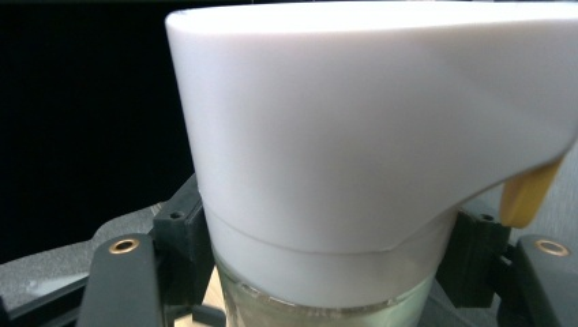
Next: pixel (515, 102) or pixel (468, 300), which is closer to the camera? Use a full sentence.
Answer:
Between pixel (468, 300) and pixel (515, 102), the nearer to the camera turns out to be pixel (515, 102).
Roughly how far is pixel (382, 270) from pixel (250, 266) in the actual scene? Roughly is fine. Use a full sentence.
Answer:
The actual distance between pixel (382, 270) and pixel (250, 266) is close to 0.03 m.
From pixel (432, 236), how far is pixel (269, 290)? Roughly is fine. Use a full sentence.
Answer:
In the real scene, pixel (432, 236) and pixel (269, 290) are separated by 0.04 m, point to point.
Say the depth of pixel (382, 270). Roughly is fine. Use a full sentence.
Answer:
Along the camera's viewing axis, pixel (382, 270) is 0.06 m out.
What is the depth value of pixel (269, 290)? Roughly is fine. Use a full sentence.
Answer:
Pixel (269, 290) lies at roughly 0.07 m from the camera.
What's the z-distance of pixel (175, 232) from the camera? Roughly is fine. Use a full sentence.
Answer:
In camera coordinates, pixel (175, 232) has a depth of 0.07 m.
